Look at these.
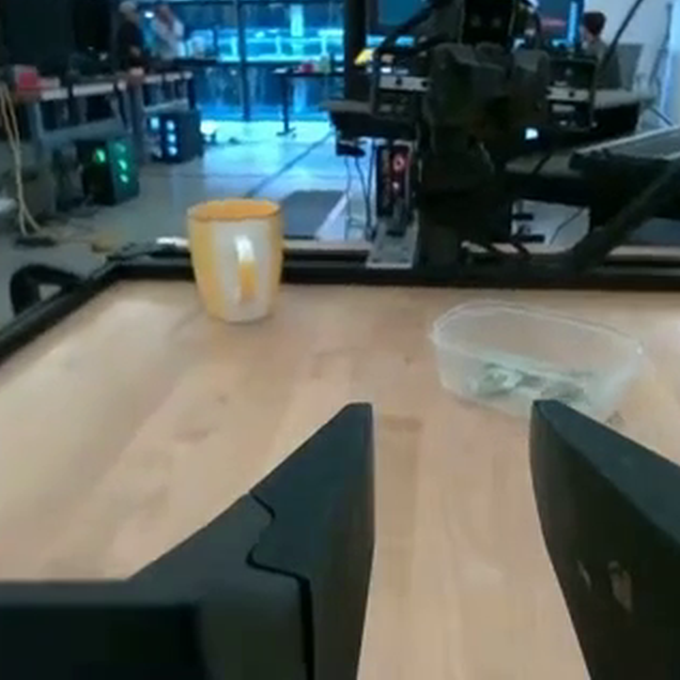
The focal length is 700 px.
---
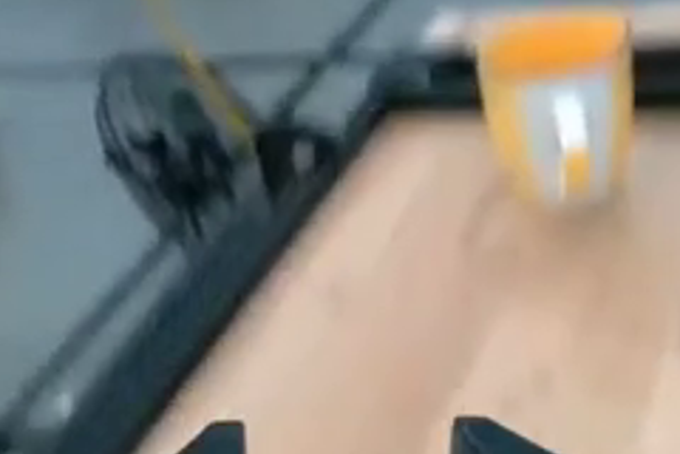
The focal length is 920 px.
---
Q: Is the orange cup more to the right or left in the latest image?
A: right
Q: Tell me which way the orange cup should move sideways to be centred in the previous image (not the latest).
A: right
